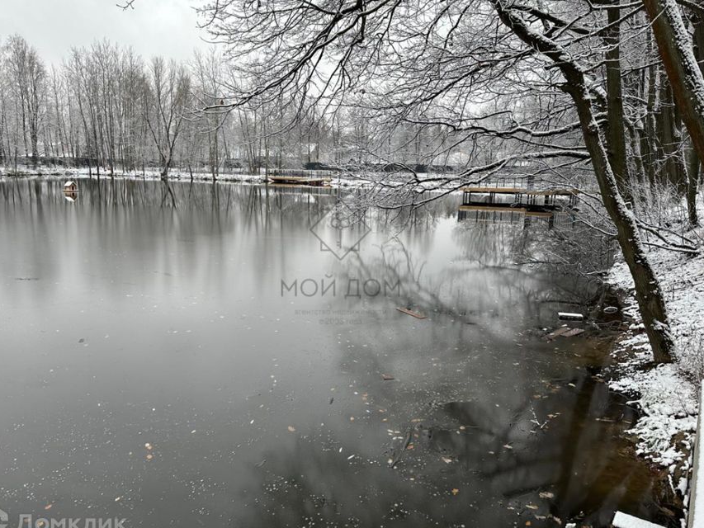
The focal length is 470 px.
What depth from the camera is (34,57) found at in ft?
154

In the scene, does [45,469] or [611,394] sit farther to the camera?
[611,394]

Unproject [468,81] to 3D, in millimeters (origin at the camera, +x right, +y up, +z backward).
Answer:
(1711, 2694, -6907)

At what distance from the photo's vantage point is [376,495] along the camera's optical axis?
385 centimetres

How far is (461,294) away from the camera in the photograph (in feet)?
33.9

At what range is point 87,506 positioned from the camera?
11.7 ft

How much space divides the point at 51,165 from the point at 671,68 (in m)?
59.4

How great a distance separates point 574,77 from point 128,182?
43210 mm

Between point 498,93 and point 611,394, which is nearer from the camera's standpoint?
point 611,394

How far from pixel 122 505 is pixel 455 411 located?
3412 millimetres

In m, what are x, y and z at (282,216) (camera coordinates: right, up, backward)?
(-3.32, 2.27, -22.21)

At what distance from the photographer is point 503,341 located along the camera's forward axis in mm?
7546

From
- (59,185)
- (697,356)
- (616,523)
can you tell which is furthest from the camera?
(59,185)

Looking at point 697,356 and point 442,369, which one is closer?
point 697,356

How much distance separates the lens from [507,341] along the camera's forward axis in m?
7.51

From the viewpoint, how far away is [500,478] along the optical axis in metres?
4.14

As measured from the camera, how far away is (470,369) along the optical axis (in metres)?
6.43

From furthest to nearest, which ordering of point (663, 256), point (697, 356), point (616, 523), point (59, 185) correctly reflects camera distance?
point (59, 185) > point (663, 256) > point (697, 356) > point (616, 523)

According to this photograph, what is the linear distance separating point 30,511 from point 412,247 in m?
13.5

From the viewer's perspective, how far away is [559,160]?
1066 centimetres

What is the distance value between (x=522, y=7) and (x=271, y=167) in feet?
200

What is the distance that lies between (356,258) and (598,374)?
827 centimetres

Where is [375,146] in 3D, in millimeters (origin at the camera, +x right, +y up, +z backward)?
(391, 1939, -7687)
